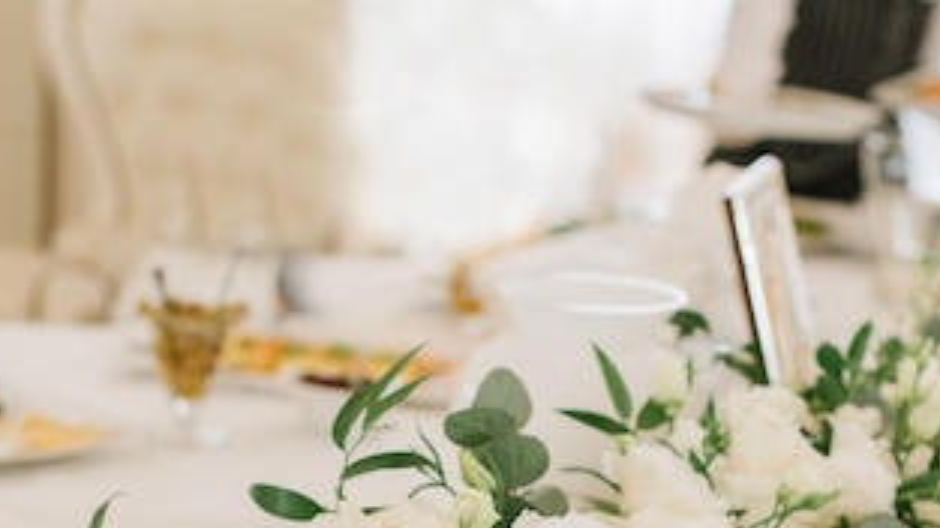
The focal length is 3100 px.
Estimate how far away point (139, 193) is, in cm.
425.3
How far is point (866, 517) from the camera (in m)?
1.91
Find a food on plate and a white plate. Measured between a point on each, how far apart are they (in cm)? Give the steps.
Food on plate: at (319, 361), depth ≈ 276.6 cm
White plate: at (776, 115), depth ≈ 349.9 cm
Difference in the image plane ≈ 58.7 cm
Depth difference = 349.9 - 276.6 = 73.3 cm
Total distance = sqrt(difference in the image plane^2 + depth difference^2) = sqrt(58.7^2 + 73.3^2) = 93.9 cm
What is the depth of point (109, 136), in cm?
421.7
